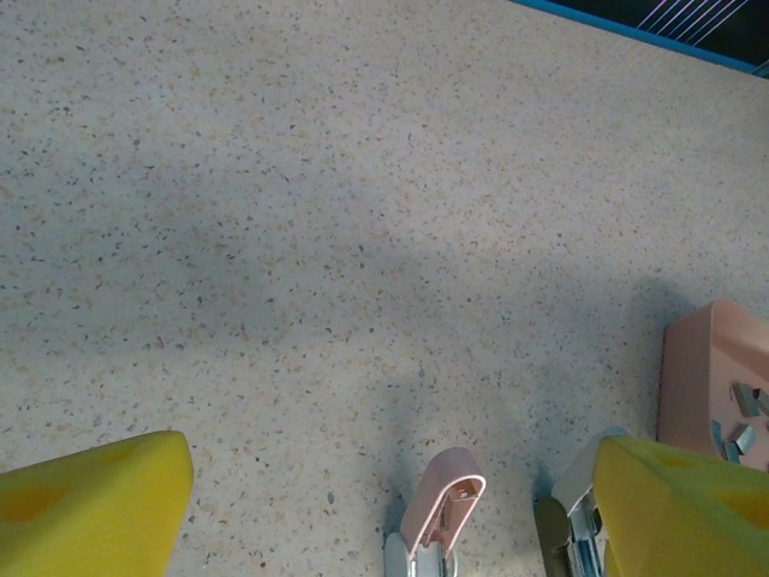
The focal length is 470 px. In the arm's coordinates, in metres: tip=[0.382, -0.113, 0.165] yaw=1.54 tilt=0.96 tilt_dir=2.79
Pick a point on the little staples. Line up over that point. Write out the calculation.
Little staples: at (745, 439)
Spot straight below the gripper: (257, 478)
Gap right in the picture ≈ 0.368 m
Gap up in the picture ≈ 0.036 m
Picture right, in the arm's axes = (cos(yaw), sin(yaw)) = (cos(1.54), sin(1.54)) = (0.031, 1.000)
Picture up, in the arm's axes = (-sin(yaw), cos(yaw)) = (-1.000, 0.031)
Move = gap right × picture right + gap up × picture up = 0.368 × (0.031, 1.000) + 0.036 × (-1.000, 0.031) = (-0.025, 0.369) m
Goal = tip + move = (0.382, -0.113) + (-0.025, 0.369) = (0.357, 0.256) m
Length of the move = √((-0.025)² + 0.369²) = 0.370 m
Lined up before the move (within 0.02 m)? 0.370 ≥ 0.02, so no
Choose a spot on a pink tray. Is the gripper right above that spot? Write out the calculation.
Pink tray: at (695, 361)
Spot straight below the gripper: (257, 478)
Gap right in the picture ≈ 0.288 m
Gap up in the picture ≈ 0.082 m
Picture right, in the arm's axes = (cos(yaw), sin(yaw)) = (cos(1.54), sin(1.54)) = (0.031, 1.000)
Picture up, in the arm's axes = (-sin(yaw), cos(yaw)) = (-1.000, 0.031)
Move = gap right × picture right + gap up × picture up = 0.288 × (0.031, 1.000) + 0.082 × (-1.000, 0.031) = (-0.073, 0.291) m
Goal = tip + move = (0.382, -0.113) + (-0.073, 0.291) = (0.309, 0.178) m
Length of the move = √((-0.073)² + 0.291²) = 0.300 m
Lined up (within 0.02 m)? 0.300 ≥ 0.02, so no
